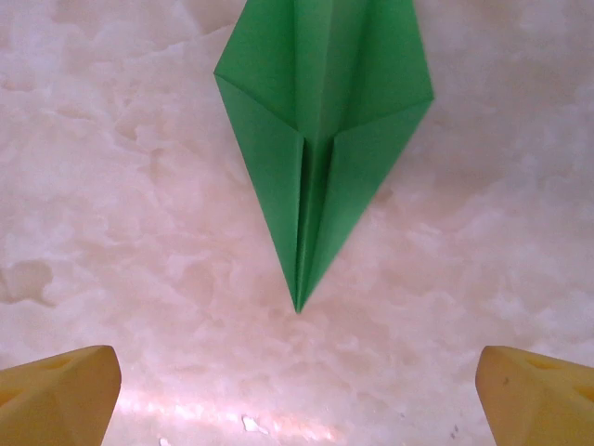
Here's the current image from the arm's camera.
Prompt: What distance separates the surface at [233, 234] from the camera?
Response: 214 millimeters

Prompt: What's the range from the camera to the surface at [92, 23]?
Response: 215 millimeters

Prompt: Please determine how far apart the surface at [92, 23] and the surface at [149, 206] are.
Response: 115 millimeters

